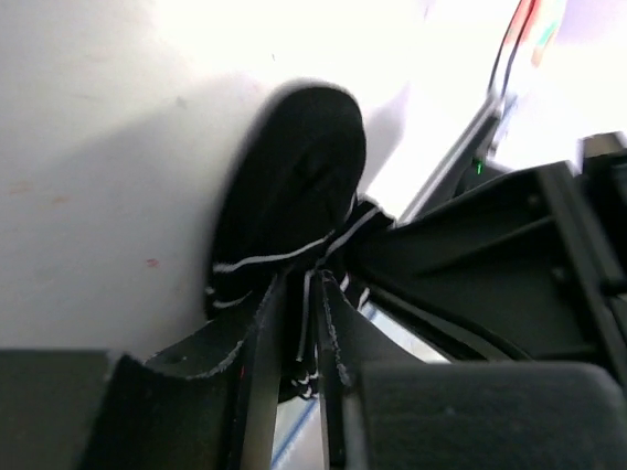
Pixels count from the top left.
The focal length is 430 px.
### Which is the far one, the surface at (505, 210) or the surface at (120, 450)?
surface at (505, 210)

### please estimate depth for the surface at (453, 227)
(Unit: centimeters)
15.8

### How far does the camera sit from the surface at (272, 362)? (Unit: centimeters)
11.0

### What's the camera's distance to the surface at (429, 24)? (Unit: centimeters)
18.3

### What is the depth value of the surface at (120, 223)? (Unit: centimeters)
8.5

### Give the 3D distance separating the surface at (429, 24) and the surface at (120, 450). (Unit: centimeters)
19.4

